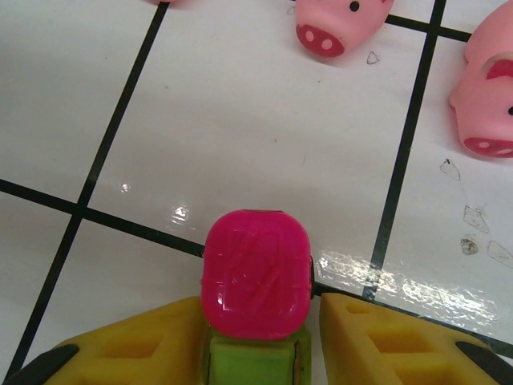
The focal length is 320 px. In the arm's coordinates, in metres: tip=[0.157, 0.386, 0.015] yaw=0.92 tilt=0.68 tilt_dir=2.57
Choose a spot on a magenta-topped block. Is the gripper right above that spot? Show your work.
Magenta-topped block: at (256, 273)
Going straight down, the gripper lands at: (263, 312)
Gap right in the picture: about 0.001 m
Gap up in the picture: about 0.012 m
Picture right, in the arm's axes = (cos(yaw), sin(yaw)) = (cos(0.92), sin(0.92)) = (0.606, 0.796)
Picture up, in the arm's axes = (-sin(yaw), cos(yaw)) = (-0.796, 0.606)
Move = gap right * picture right + gap up * picture up = 0.001 * (0.606, 0.796) + 0.012 * (-0.796, 0.606) = (-0.009, 0.008) m
Goal = tip + move = (0.157, 0.386) + (-0.009, 0.008) = (0.148, 0.394) m
Length of the move = sqrt((-0.009)^2 + 0.008^2) = 0.012 m
Lined up (within 0.02 m)? 0.012 < 0.02, so yes
